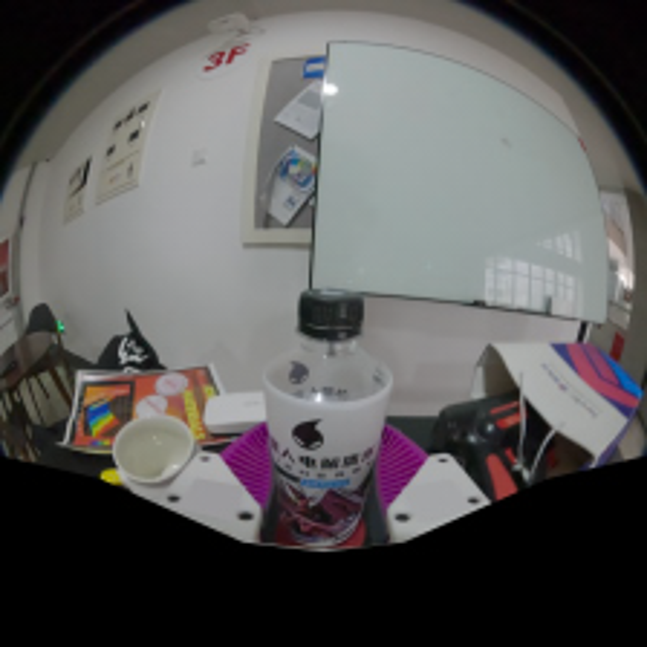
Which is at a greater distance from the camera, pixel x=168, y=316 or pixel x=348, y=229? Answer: pixel x=168, y=316
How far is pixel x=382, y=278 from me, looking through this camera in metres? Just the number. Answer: 0.561
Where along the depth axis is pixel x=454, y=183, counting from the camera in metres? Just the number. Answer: 0.489
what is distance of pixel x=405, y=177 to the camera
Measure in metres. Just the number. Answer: 0.504
